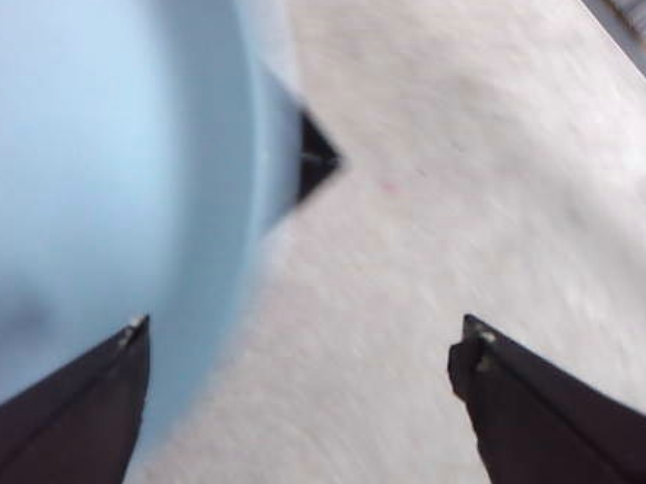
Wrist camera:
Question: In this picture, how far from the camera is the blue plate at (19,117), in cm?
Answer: 19.8 centimetres.

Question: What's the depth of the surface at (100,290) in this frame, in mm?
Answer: Estimated at 203 millimetres.

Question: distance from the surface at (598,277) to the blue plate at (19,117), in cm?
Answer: Just about 43.4 centimetres.

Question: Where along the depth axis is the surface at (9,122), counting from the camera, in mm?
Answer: The camera is 198 millimetres from the surface at (9,122).

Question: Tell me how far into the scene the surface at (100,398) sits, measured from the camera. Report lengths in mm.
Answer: Roughly 104 millimetres.

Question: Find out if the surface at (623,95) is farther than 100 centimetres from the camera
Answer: nope

